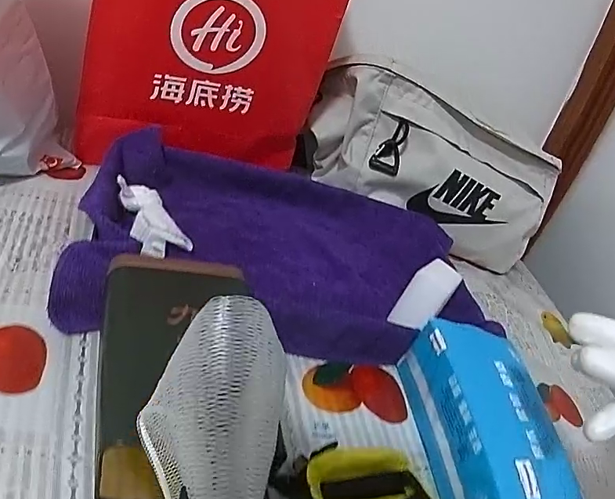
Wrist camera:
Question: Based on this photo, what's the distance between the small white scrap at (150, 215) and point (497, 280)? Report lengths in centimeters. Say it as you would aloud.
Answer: forty-four centimetres

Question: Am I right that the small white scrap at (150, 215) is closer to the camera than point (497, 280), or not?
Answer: yes

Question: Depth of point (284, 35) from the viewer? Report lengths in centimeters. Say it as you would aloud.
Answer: forty-three centimetres

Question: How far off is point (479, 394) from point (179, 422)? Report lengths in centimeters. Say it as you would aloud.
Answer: twenty-three centimetres

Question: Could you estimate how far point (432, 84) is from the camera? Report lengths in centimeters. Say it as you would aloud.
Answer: fifty-one centimetres

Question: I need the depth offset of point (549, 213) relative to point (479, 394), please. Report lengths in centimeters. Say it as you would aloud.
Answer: fifty-two centimetres

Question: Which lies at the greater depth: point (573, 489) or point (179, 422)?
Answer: point (573, 489)

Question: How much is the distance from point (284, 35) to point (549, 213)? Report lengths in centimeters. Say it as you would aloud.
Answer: fifty-nine centimetres

